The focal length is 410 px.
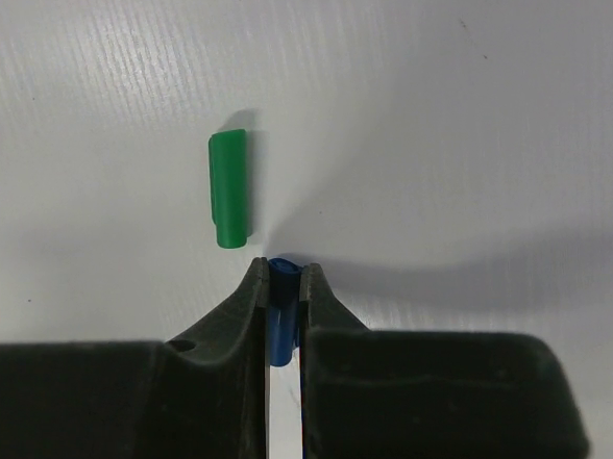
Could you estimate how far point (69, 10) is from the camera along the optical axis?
14.2cm

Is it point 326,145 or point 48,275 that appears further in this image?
point 48,275

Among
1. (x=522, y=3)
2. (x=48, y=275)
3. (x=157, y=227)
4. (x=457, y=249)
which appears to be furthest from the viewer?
(x=48, y=275)

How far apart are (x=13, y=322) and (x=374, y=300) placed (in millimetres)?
172

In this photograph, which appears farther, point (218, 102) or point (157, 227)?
point (157, 227)

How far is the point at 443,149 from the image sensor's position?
0.13m

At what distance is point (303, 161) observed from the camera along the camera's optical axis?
0.14m

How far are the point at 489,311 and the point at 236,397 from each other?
4.11 inches

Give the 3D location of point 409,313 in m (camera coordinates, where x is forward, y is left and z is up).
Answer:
(0.148, -0.037, -0.030)

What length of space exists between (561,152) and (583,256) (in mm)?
35

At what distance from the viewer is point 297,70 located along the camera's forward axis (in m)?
0.13

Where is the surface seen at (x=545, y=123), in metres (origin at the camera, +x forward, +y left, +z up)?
(0.119, -0.071, 0.032)

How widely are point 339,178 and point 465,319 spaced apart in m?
0.07

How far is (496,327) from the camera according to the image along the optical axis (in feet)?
0.47

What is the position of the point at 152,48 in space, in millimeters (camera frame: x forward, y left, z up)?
(139, 53, 62)

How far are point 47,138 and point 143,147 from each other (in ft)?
0.14

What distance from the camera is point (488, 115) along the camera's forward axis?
122 mm

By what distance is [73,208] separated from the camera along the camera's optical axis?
167 millimetres

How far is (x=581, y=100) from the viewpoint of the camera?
0.12 meters

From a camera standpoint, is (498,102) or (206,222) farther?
(206,222)

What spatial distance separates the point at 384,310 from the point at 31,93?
15.7cm

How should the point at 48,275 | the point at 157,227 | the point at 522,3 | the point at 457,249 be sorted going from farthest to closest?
the point at 48,275, the point at 157,227, the point at 457,249, the point at 522,3

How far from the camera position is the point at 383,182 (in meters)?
0.14
